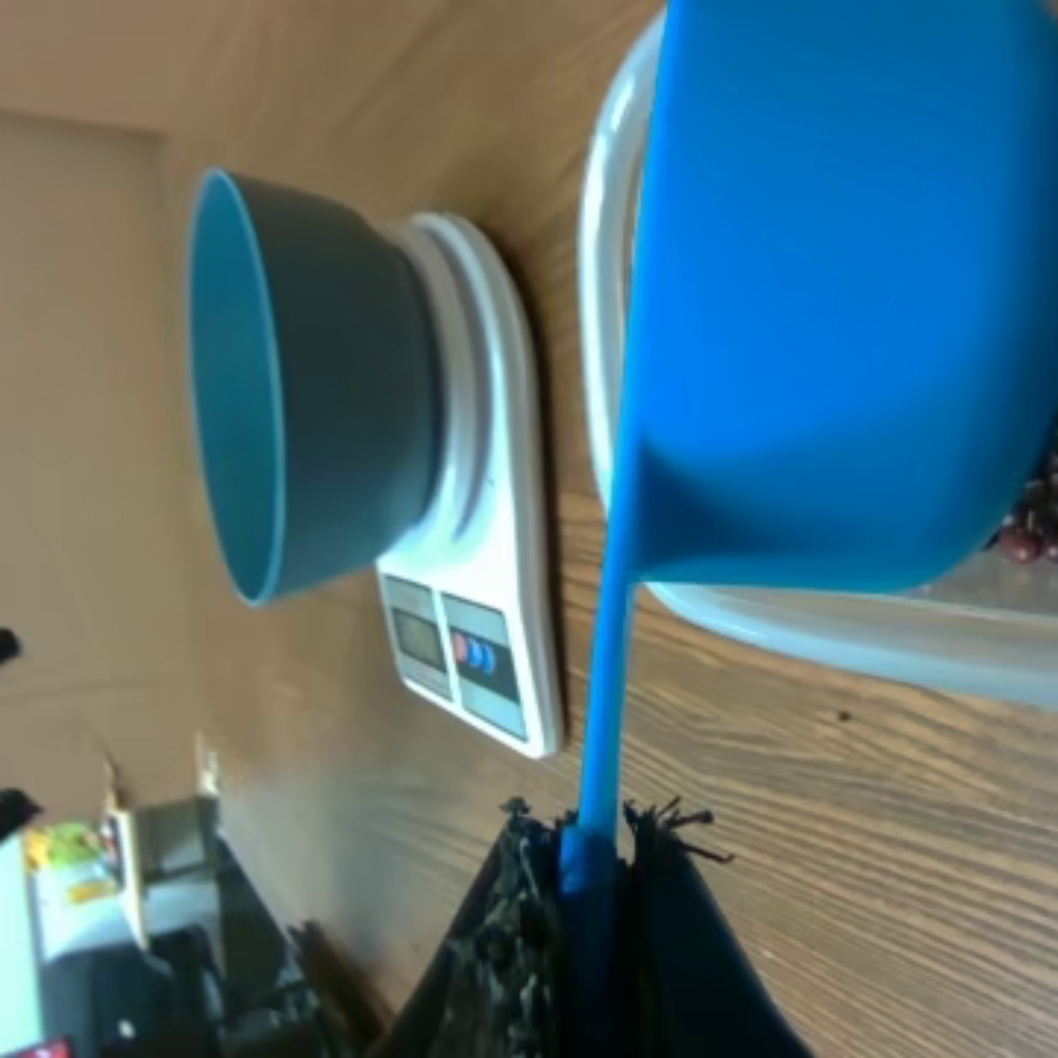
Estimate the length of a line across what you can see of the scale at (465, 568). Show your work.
Physical size: about 21.8 cm
Edges: (440, 214), (475, 727)
Size in pixels = sqrt((475 - 440)^2 + (727 - 214)^2) = 514 px
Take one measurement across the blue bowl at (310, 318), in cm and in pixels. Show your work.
Physical size: about 13.9 cm
Edges: (300, 191), (329, 578)
Size in pixels = sqrt((329 - 300)^2 + (578 - 191)^2) = 388 px
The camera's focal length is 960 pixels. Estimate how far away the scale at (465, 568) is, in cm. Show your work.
Distance from the camera = focal length * physical size / size in pixels = 960 * 21.8 / 514 = 40.7 cm
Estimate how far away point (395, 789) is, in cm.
57.5
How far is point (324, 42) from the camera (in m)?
0.56
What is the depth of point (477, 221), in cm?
41.1
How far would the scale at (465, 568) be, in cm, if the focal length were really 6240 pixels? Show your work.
Distance from the camera = focal length * physical size / size in pixels = 6240 * 21.8 / 514 = 264.7 cm
